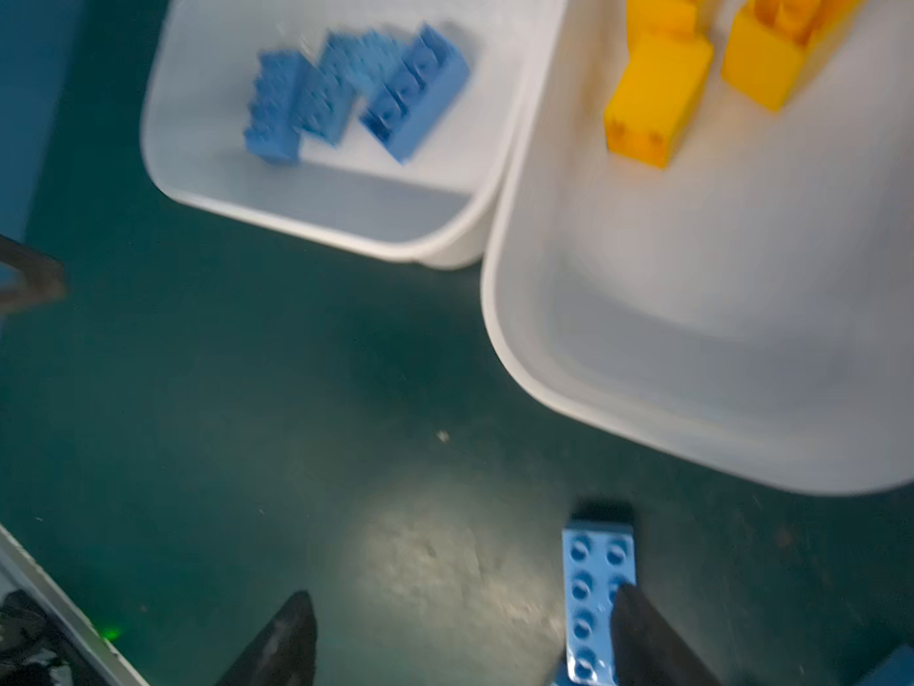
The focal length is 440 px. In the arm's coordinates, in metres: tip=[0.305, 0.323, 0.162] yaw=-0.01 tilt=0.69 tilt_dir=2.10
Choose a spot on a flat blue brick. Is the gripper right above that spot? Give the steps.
Flat blue brick: at (595, 585)
Spot straight below the gripper: (555, 498)
Error right in the picture ≈ 0.020 m
Error up in the picture ≈ -0.032 m
Picture right, in the arm's axes = (cos(yaw), sin(yaw)) = (cos(-0.01), sin(-0.01)) = (1.000, -0.010)
Picture up, in the arm's axes = (-sin(yaw), cos(yaw)) = (0.010, 1.000)
Move = error right * picture right + error up * picture up = 0.020 * (1.000, -0.010) + (-0.032) * (0.010, 1.000) = (0.020, -0.032) m
Target = tip + move = (0.305, 0.323) + (0.020, -0.032) = (0.325, 0.291) m
Length of the move = sqrt(0.020^2 + (-0.032)^2) = 0.038 m
Lined up (within 0.02 m)? 0.038 >= 0.02, so no
